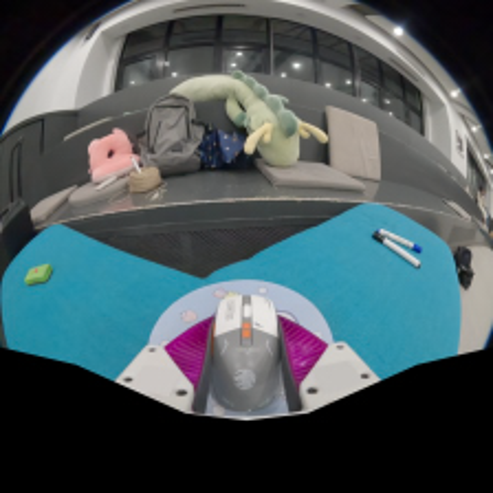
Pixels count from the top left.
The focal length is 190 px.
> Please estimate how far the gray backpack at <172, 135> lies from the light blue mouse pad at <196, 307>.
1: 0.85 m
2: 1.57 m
1
